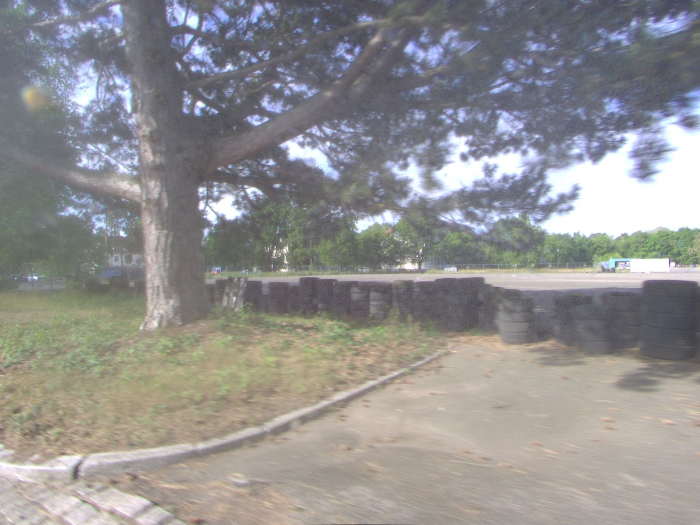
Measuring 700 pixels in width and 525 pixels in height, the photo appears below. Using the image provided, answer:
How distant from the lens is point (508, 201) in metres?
10.8

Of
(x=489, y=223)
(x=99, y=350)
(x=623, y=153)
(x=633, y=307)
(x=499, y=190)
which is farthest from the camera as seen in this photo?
(x=499, y=190)

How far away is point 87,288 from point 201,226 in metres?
13.3

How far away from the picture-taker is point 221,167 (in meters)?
7.67

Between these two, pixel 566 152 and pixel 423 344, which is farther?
pixel 423 344

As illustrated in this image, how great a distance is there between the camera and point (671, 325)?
6.33 meters

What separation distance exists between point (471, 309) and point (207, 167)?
245 inches

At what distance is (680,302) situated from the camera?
629 cm

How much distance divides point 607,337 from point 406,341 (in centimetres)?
321

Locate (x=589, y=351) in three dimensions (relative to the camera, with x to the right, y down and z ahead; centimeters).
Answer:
(388, 140, 686)

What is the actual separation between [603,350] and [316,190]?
19.0ft

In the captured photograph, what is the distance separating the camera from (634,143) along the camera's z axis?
3809 mm

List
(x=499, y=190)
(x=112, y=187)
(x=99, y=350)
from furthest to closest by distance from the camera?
1. (x=499, y=190)
2. (x=112, y=187)
3. (x=99, y=350)

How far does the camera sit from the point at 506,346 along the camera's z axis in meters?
7.76

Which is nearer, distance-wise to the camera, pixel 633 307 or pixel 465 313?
pixel 633 307

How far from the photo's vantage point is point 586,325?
690 cm

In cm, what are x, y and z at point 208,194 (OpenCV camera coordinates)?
(-413, -191, 1262)

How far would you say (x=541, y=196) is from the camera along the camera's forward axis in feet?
35.7

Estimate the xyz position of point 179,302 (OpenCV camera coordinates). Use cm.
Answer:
(-275, 63, 700)

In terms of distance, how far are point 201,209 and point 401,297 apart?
5.75 m

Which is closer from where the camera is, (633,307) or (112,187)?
(633,307)

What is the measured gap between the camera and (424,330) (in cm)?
928

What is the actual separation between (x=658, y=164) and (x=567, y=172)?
2.44ft
